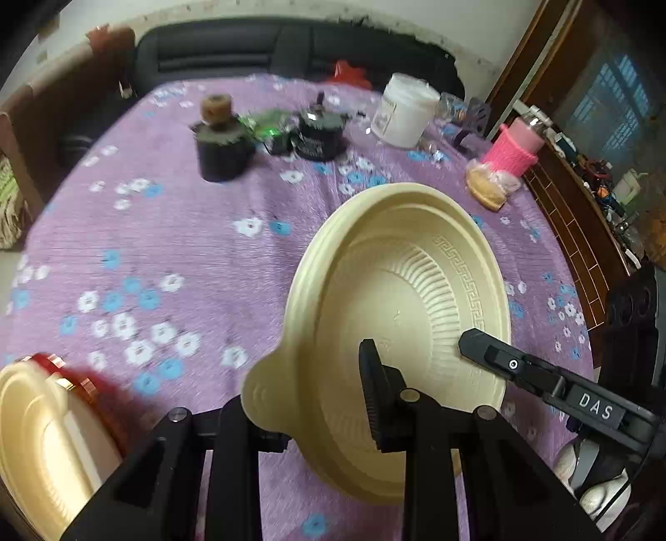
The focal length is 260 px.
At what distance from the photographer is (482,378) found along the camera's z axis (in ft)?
0.461

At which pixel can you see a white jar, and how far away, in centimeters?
[403, 110], 29.9 centimeters

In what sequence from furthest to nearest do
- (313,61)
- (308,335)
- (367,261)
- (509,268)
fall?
(313,61), (509,268), (367,261), (308,335)

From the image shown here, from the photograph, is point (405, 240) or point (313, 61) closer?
point (405, 240)

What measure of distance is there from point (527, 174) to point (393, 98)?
1.001 meters

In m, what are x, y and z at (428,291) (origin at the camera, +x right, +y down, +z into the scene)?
(0.061, 0.007, 0.154)

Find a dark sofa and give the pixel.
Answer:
(270, 46)

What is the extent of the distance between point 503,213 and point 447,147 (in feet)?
0.536

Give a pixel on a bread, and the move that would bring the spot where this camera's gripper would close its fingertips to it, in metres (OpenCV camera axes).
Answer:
[487, 191], offset (0.248, -0.176, 0.205)

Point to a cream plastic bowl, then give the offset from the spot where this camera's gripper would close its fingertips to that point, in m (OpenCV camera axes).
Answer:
(408,291), offset (0.046, -0.028, 0.020)

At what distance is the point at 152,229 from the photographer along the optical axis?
0.205 m

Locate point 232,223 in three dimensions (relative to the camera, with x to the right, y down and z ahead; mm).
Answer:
(-95, -54, 227)

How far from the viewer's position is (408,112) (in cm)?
30.0

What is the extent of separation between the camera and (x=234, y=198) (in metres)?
0.242

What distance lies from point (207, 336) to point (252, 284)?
2.24 inches

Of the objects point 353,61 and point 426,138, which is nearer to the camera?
point 426,138

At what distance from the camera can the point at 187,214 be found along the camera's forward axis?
22.2 centimetres

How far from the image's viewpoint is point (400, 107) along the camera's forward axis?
29.8 cm

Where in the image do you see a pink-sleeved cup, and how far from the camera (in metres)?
(513,150), 0.309 metres

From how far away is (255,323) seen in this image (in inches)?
7.55

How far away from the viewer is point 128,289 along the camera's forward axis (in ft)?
0.573

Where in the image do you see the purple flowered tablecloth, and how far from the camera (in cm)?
(166, 233), 20.7 cm

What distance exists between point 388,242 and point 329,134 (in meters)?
0.212
